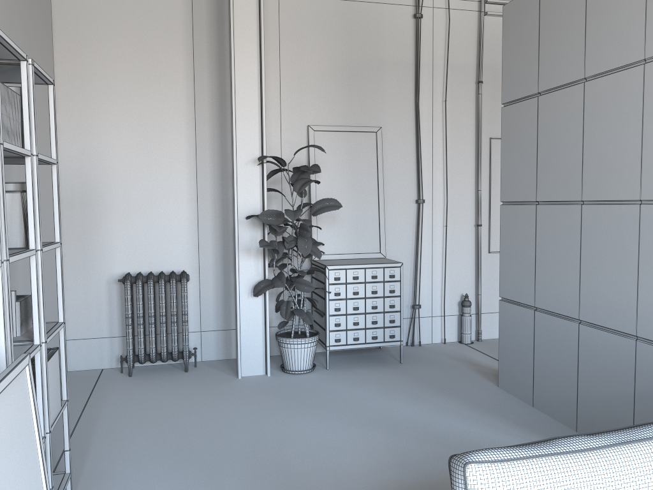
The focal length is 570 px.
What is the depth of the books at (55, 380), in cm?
278.2
